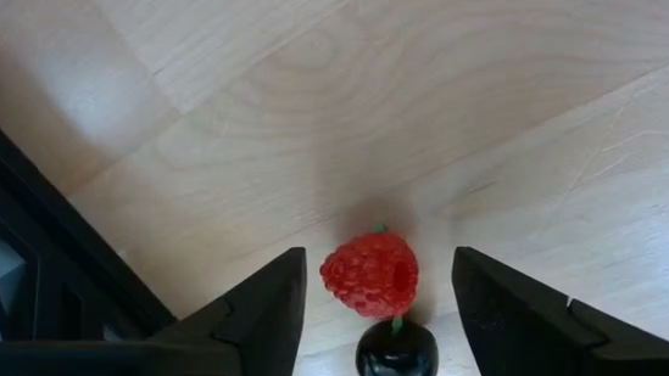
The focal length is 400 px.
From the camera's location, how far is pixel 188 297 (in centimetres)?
14.4

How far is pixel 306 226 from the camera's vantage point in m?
0.122

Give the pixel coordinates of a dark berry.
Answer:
(397,360)

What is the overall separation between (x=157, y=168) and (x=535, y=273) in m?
0.118

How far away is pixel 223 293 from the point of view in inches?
2.89

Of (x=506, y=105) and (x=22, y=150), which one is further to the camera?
(x=22, y=150)

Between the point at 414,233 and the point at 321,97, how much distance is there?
4.8cm

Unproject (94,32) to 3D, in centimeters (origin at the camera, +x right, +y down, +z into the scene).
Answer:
(-6.2, -4.0, 10.2)

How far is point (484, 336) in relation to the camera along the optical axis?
0.085m

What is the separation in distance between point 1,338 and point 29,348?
4.04 inches

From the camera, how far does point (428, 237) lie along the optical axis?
0.117 meters

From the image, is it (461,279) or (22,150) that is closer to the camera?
(461,279)

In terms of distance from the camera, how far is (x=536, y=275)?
118mm

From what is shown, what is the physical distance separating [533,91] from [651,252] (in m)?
0.060

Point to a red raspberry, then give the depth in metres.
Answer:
(369, 273), 0.103 metres

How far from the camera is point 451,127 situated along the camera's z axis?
101 mm

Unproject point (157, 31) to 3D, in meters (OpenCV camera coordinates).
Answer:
(-0.045, -0.040, 0.099)

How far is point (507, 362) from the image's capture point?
0.076 m

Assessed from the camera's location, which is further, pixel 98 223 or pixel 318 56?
pixel 98 223
